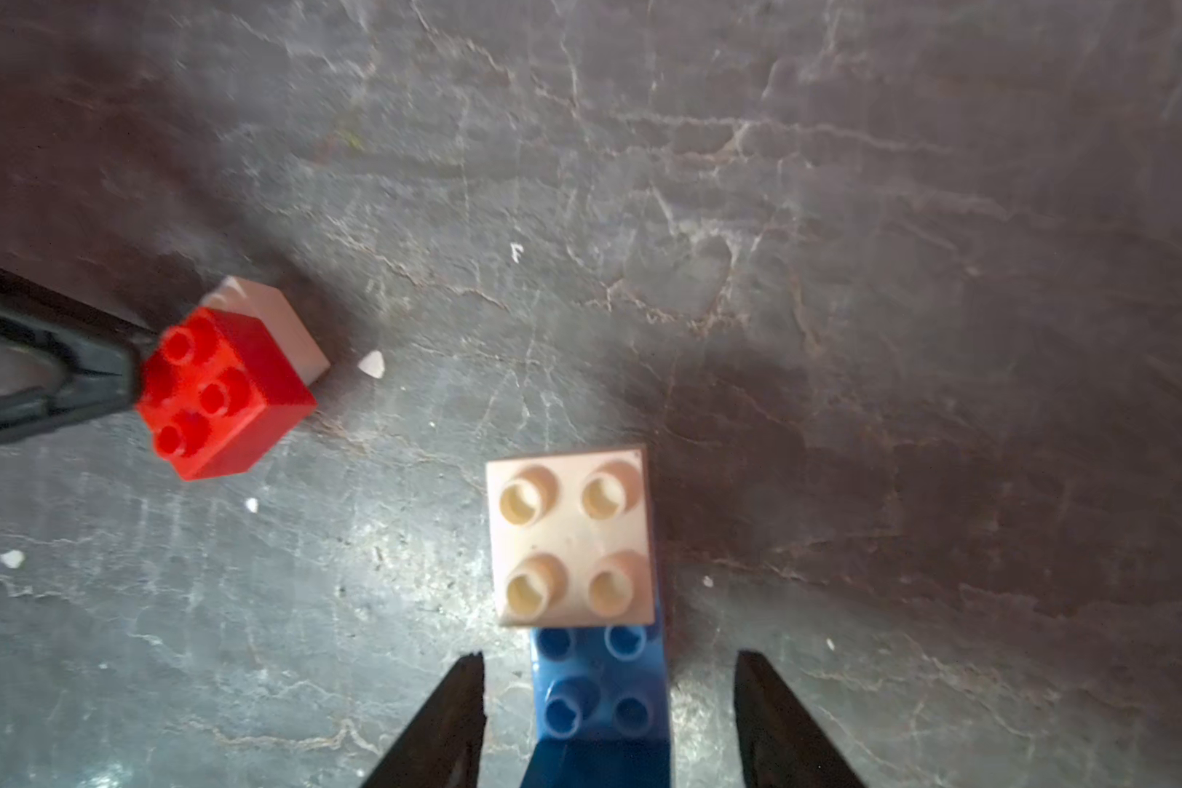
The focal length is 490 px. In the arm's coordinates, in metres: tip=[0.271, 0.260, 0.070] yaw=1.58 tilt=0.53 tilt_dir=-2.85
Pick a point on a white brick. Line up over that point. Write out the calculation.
White brick: at (570, 536)
Spot straight below the gripper: (615, 655)
Error right in the picture ~ -0.007 m
Error up in the picture ~ 0.028 m
Picture right, in the arm's axes = (cos(yaw), sin(yaw)) = (cos(1.58), sin(1.58)) = (-0.009, 1.000)
Picture up, in the arm's axes = (-sin(yaw), cos(yaw)) = (-1.000, -0.009)
Move = error right * picture right + error up * picture up = -0.007 * (-0.009, 1.000) + 0.028 * (-1.000, -0.009) = (-0.028, -0.007) m
New position = tip + move = (0.271, 0.260) + (-0.028, -0.007) = (0.243, 0.253) m
Distance to move = sqrt((-0.028)**2 + (-0.007)**2) = 0.029 m
Lined up before the move (within 0.02 m)? 0.029 >= 0.02, so no
